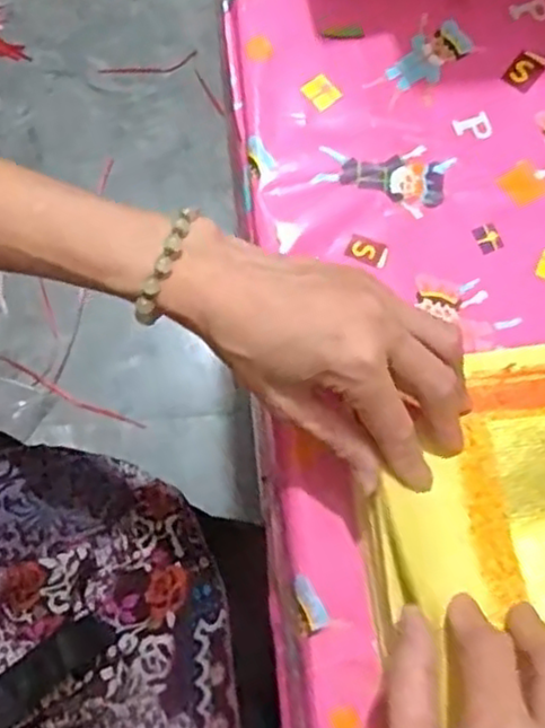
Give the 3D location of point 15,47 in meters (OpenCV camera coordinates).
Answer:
(-0.451, -0.554, 1.248)

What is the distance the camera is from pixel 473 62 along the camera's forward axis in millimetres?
478

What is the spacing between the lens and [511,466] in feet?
1.299

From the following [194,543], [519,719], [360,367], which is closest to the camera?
[519,719]

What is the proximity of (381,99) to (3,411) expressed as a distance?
1.635ft

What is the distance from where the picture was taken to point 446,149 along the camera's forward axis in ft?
1.528

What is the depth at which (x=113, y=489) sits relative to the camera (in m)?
0.604

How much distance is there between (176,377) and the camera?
121.0 cm

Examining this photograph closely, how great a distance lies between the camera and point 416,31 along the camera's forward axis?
0.477 m

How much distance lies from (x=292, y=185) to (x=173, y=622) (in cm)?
33.2

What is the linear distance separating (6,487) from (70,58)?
100.0 centimetres

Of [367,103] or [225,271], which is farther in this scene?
[367,103]

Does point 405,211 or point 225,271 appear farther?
point 405,211

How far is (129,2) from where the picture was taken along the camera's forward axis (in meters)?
1.298

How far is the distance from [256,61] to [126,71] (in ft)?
2.929

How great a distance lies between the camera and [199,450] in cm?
116.4

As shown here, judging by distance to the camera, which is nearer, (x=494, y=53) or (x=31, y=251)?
(x=31, y=251)

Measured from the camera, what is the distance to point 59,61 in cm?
126.0

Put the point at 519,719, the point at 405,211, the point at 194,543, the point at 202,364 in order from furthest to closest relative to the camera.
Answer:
the point at 202,364, the point at 194,543, the point at 405,211, the point at 519,719

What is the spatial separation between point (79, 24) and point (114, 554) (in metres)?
1.063

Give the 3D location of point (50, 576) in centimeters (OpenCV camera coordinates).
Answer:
(-14.3, 13.3, 50.0)

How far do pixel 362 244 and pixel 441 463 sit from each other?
0.133 meters

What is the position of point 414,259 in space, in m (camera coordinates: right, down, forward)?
(0.081, -0.062, 0.451)
